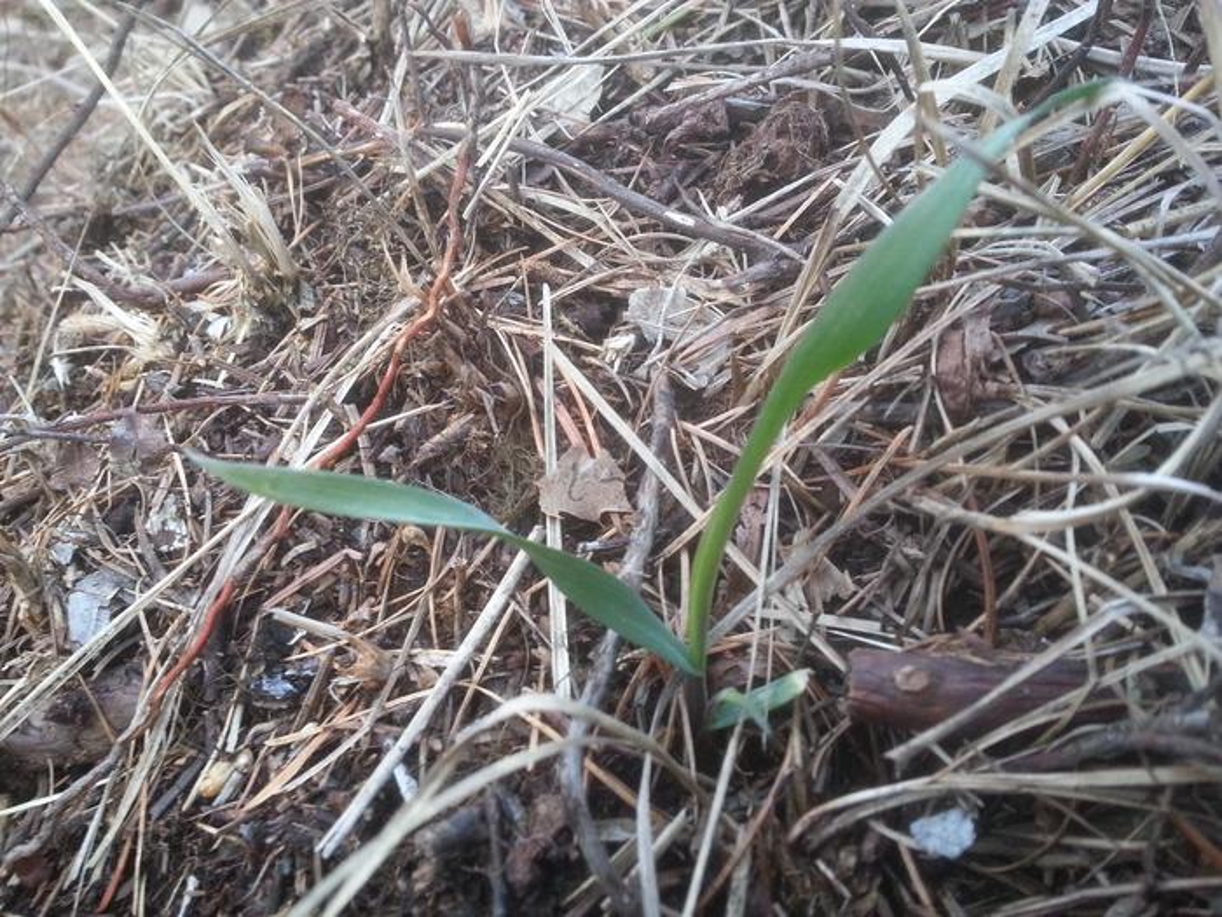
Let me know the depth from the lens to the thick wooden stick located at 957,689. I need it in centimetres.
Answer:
22.8 cm
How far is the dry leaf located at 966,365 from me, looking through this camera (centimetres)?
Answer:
25.7 cm
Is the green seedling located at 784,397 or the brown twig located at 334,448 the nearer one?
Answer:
the green seedling
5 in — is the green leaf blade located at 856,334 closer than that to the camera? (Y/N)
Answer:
N
